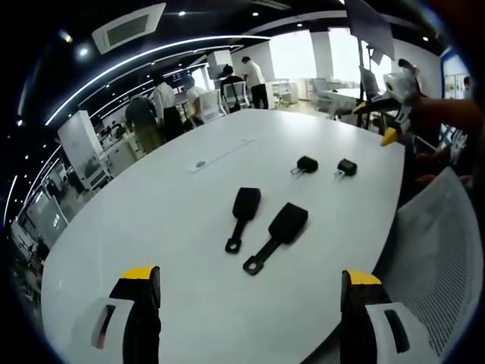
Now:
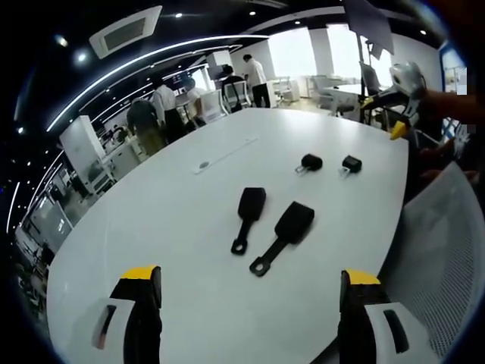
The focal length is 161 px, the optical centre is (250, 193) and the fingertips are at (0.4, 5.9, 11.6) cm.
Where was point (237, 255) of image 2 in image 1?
[231, 254]
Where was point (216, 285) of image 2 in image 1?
[209, 284]
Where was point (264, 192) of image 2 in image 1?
[259, 193]
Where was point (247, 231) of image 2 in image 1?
[241, 230]
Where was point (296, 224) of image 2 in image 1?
[290, 225]
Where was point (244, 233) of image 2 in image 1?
[238, 232]
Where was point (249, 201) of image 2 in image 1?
[244, 201]
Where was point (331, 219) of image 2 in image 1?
[325, 221]
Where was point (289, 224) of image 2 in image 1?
[283, 225]
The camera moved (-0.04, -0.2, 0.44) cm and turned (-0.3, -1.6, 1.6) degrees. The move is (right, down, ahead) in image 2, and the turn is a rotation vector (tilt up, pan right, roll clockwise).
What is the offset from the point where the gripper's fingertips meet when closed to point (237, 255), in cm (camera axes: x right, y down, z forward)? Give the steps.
Same point in image 1: (231, 254)
Lens distortion: small
Without the rotation = (231, 254) rotated by (0.3, 1.6, -1.6) degrees = (237, 253)
Parallax in y = 253 - 255 = -2 px, too small to triangulate
Estimated depth ≈ 29.1 cm
Right of the camera ≈ -2.4 cm
Down from the camera ≈ 11.8 cm
From the fingertips = (right, down, depth) - fingertips = (-2.4, 11.8, 29.1) - (0.4, 5.9, 11.6) = (-2.8, 5.9, 17.5) cm
If I closed now, would that point be between the fingertips? no
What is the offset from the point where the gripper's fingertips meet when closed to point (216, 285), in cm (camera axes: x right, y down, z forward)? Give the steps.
Same point in image 1: (209, 284)
Lens distortion: too large to triangulate
Estimated depth ≈ 25.3 cm
Right of the camera ≈ -6.1 cm
Down from the camera ≈ 16.5 cm
From the fingertips = (right, down, depth) - fingertips = (-6.1, 16.5, 25.3) - (0.4, 5.9, 11.6) = (-6.5, 10.6, 13.7) cm
If I closed now, would that point be between the fingertips? no
